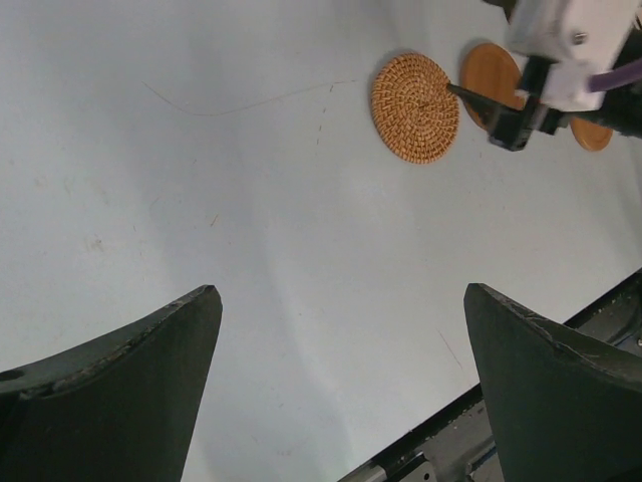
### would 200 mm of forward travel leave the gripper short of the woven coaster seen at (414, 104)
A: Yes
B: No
A: Yes

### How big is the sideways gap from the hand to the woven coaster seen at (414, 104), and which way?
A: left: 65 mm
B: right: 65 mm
B: right: 65 mm

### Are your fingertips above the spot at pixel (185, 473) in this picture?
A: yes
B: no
A: yes

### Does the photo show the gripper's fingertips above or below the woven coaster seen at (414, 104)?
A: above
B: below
B: below

